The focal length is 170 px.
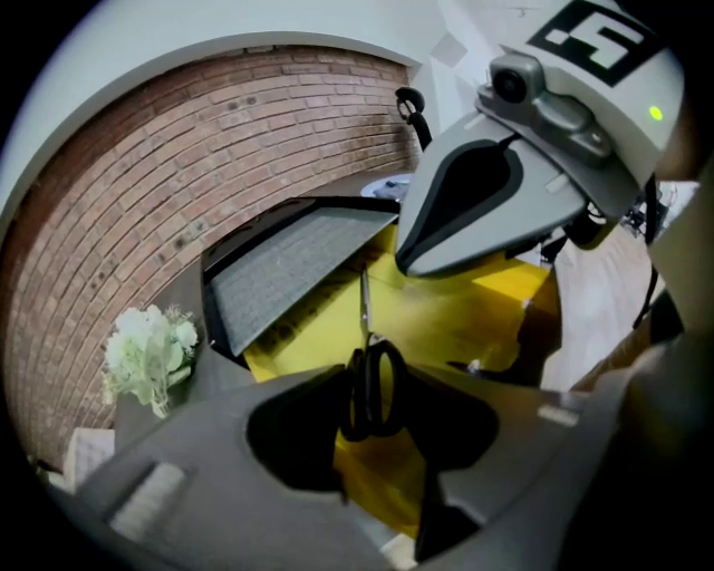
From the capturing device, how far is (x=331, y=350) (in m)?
0.144

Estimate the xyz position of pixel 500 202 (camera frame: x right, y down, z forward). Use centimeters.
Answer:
(6.6, -3.9, 6.3)

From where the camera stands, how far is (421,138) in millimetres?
845

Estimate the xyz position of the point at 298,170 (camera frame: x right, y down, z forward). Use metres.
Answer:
(-0.279, -0.487, 0.620)

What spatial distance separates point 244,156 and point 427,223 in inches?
29.18

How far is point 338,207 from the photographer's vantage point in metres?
0.237

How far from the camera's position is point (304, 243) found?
0.580 ft

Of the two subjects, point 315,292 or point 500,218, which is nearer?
point 500,218

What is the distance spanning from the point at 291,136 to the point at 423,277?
812 millimetres

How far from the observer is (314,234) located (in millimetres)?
188

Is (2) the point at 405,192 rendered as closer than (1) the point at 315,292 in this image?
No

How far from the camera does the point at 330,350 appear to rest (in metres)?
0.144

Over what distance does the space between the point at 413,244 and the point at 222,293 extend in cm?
18.3

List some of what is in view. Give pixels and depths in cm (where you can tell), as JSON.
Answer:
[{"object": "scissors", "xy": [374, 390]}, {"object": "yellow container", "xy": [325, 325], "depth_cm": 16.4}]

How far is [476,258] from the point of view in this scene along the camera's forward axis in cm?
7.5

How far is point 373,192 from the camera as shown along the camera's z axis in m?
0.396

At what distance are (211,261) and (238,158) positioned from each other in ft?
1.855

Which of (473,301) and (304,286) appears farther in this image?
(473,301)
